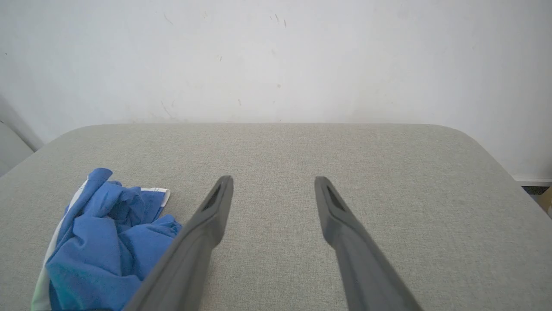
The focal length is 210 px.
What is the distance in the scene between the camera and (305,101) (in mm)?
630

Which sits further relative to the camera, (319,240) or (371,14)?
(371,14)

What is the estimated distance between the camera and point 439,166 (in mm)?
367

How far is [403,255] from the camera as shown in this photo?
9.76 inches

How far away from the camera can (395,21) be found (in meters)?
0.472

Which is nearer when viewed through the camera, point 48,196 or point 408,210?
point 408,210

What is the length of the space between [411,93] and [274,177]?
47.5 centimetres

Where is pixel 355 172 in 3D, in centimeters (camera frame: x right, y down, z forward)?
(13.6, 3.2, 35.8)

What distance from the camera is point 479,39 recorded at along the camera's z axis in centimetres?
46.8

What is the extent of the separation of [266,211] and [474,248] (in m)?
0.266

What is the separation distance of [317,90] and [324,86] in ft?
0.074

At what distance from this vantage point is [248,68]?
58.9cm

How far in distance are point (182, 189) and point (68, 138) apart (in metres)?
0.470

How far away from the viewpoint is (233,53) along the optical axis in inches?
22.38

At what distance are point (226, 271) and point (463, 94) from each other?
2.314 ft

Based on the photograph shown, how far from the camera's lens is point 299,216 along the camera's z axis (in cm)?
29.7

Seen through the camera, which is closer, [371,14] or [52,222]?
[52,222]

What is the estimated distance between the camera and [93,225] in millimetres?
213

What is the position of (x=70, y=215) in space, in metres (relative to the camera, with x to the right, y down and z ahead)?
(-0.222, 0.066, 0.220)

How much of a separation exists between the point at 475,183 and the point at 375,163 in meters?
0.157

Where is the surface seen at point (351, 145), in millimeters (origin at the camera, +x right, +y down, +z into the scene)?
(152, -17, 424)

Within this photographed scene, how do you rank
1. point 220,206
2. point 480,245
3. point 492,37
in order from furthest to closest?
point 492,37
point 480,245
point 220,206

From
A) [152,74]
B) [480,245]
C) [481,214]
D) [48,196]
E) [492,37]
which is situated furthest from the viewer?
[152,74]
